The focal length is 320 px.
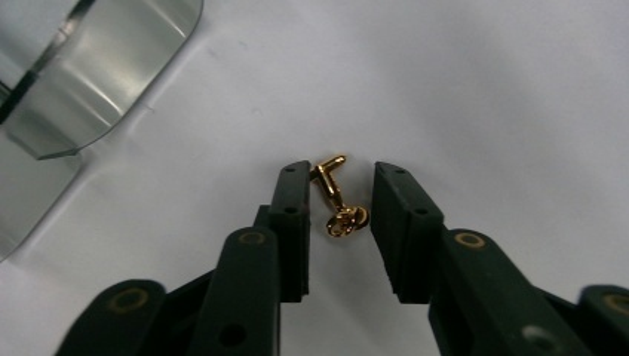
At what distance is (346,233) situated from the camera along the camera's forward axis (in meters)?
0.113

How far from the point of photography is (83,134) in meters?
0.106

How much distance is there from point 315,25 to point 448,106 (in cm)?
5.1

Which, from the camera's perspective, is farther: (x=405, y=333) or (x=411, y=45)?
(x=405, y=333)

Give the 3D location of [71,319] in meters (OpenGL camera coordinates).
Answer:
(-0.091, -0.054, -0.121)

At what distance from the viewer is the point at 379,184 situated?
94mm

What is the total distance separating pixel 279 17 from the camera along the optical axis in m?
0.100

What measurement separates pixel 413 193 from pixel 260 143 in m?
0.054

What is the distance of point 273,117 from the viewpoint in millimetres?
106

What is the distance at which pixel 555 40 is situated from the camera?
10.3 centimetres

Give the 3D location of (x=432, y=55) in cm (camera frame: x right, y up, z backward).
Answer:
(3.8, 3.9, -10.3)

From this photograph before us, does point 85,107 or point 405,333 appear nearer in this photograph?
point 85,107

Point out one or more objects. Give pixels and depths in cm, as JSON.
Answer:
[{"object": "small gold cufflink", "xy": [337, 202], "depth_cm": 10.9}, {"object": "box", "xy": [97, 82], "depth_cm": 10.2}]

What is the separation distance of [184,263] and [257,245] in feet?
0.208

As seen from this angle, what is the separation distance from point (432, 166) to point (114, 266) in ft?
0.389

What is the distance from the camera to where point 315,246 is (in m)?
0.116

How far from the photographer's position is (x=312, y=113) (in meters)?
0.106
